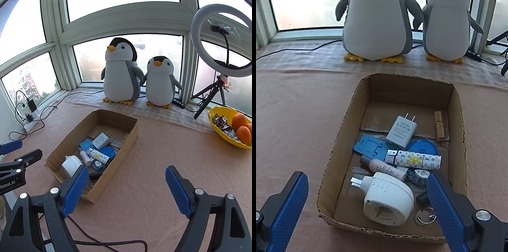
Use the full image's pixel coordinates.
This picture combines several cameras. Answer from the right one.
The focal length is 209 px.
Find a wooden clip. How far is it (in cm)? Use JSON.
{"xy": [440, 125], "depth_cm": 34.1}
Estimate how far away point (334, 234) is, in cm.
25.0
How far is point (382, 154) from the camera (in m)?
0.321
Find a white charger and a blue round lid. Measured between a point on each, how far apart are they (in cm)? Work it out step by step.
White charger: pixel (402, 129), depth ≈ 32.6 cm
Blue round lid: pixel (421, 148), depth ≈ 31.5 cm
Difference across the image ≈ 4.1 cm
Depth difference = 32.6 - 31.5 = 1.1 cm
Straight-line distance = sqrt(difference across the image^2 + depth difference^2) = sqrt(4.1^2 + 1.1^2) = 4.2 cm
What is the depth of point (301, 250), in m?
0.232
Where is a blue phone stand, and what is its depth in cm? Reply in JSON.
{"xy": [370, 147], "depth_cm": 33.4}
